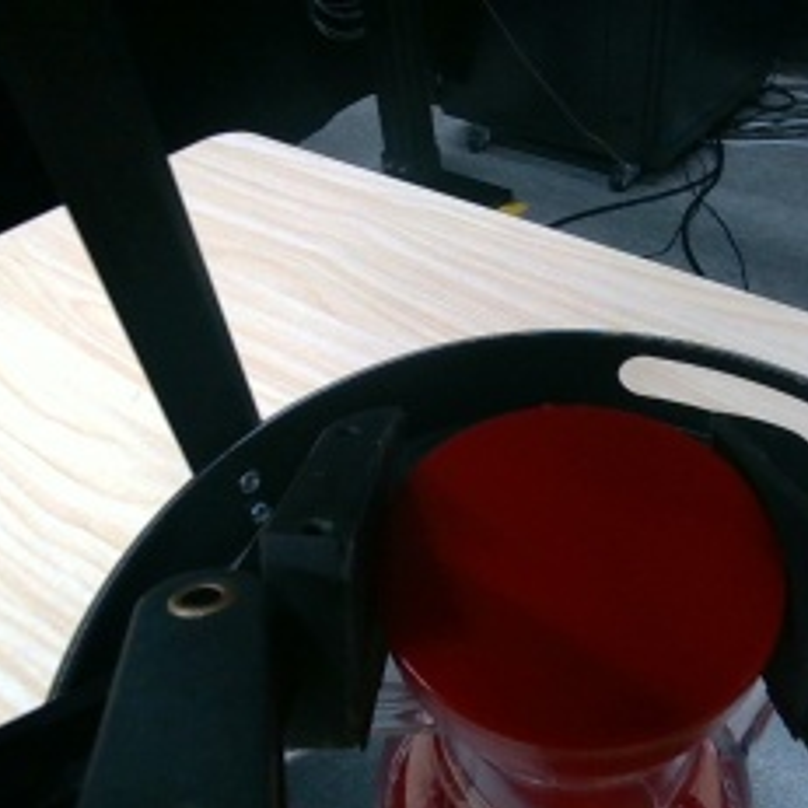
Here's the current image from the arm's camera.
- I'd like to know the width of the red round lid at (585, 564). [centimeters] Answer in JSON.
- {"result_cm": 4.1}
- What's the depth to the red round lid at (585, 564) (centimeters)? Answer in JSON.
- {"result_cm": 7.9}
